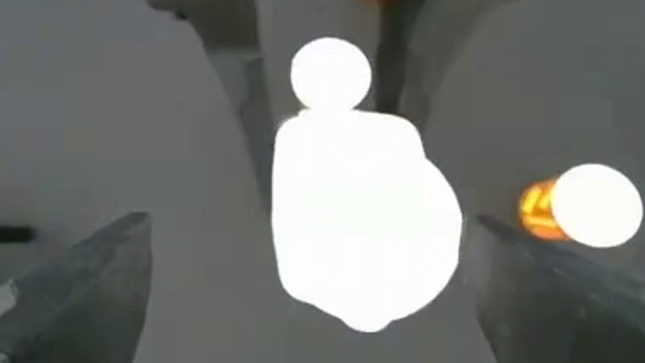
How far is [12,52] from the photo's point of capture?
0.386 m

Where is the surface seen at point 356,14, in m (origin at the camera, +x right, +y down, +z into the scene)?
(0.024, -0.121, 0.400)

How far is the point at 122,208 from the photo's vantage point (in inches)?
15.02

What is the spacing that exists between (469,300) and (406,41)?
0.852 feet

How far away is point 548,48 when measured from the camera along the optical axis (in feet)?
1.326

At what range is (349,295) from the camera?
119 millimetres

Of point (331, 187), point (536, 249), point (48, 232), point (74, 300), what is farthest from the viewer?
point (48, 232)

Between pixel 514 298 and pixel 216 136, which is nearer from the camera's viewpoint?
pixel 514 298

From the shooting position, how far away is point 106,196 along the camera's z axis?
1.252 ft

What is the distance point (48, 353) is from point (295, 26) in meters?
0.360

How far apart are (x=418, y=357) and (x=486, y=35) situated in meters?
0.227

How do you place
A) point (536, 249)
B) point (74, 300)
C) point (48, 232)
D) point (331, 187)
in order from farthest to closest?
1. point (48, 232)
2. point (331, 187)
3. point (536, 249)
4. point (74, 300)

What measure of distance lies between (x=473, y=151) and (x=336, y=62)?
126 millimetres

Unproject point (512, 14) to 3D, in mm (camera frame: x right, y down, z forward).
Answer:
(135, -120, 405)

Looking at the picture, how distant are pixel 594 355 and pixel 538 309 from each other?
1.2cm

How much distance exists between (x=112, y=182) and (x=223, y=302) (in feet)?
0.378

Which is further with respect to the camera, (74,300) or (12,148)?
(12,148)

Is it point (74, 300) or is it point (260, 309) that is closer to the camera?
point (74, 300)

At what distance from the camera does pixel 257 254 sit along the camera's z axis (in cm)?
38.3

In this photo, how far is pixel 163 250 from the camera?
38.0cm

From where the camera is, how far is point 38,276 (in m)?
0.073

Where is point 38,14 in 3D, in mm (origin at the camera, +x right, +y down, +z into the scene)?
(-215, -126, 389)

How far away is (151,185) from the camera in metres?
0.384
